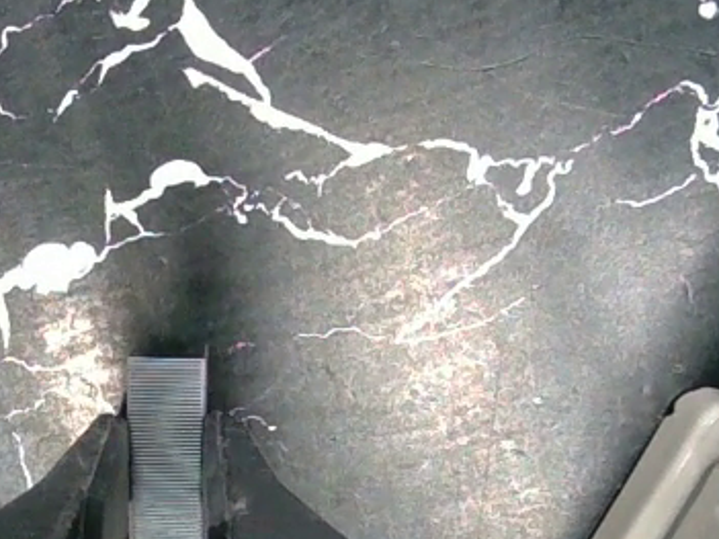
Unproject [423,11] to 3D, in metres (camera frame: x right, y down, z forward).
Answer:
(0.010, -0.043, 0.155)

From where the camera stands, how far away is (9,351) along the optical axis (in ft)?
0.49

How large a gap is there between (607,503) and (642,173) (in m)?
0.06

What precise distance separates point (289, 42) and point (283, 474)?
7.5 cm

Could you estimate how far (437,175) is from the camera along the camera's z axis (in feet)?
0.51

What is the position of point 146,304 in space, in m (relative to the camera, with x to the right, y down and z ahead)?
(-0.037, 0.006, 0.151)

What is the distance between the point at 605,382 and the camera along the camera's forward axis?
161 mm

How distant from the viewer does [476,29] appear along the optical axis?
0.16 metres

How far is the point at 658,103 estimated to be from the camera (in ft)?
0.53

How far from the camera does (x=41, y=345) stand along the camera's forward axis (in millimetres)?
149

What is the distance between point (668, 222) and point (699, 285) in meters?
0.01

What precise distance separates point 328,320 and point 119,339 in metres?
0.04

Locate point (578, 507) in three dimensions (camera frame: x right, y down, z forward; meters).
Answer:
(0.038, 0.042, 0.162)

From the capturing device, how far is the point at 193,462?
0.478 ft

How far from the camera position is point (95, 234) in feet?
0.49

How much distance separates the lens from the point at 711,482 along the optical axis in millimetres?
152

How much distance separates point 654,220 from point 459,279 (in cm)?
3.4

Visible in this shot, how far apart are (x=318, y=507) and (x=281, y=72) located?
76 millimetres
